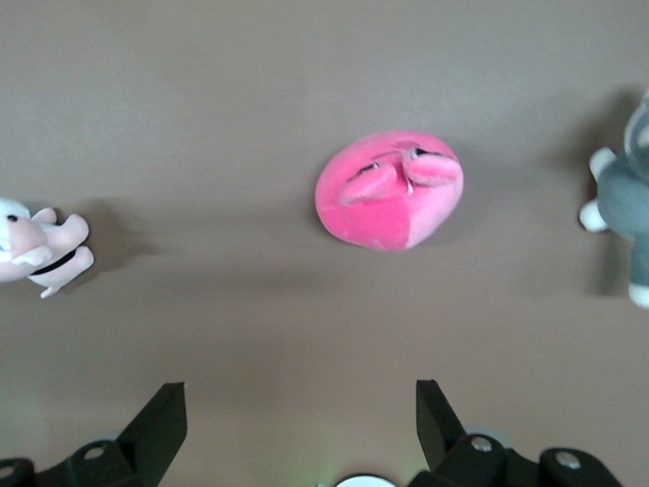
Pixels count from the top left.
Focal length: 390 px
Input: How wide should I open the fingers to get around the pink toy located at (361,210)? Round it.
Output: My estimate is 0.18 meters.
